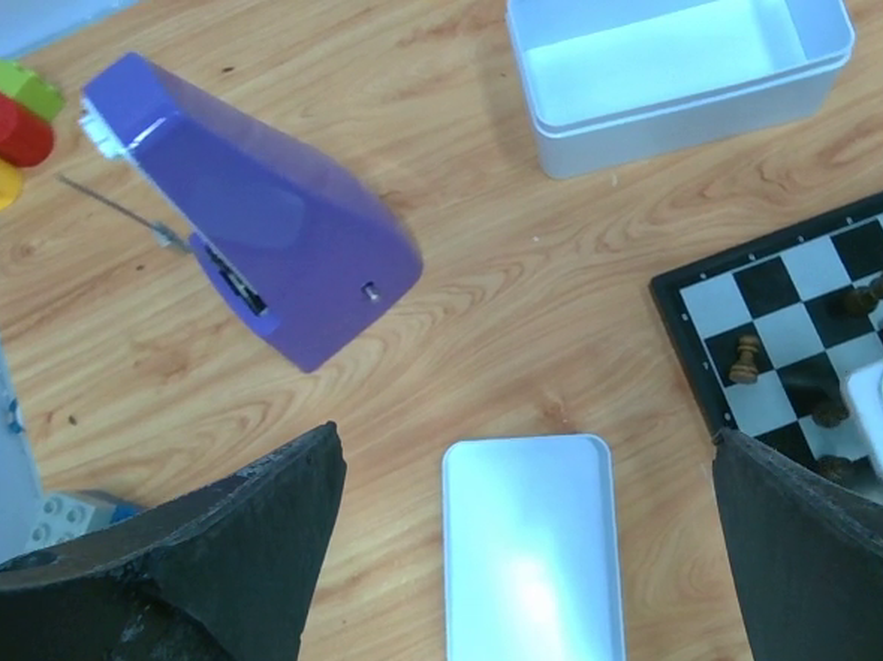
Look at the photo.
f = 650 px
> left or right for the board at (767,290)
Right.
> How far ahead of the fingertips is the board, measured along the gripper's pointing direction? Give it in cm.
19.7 centimetres.
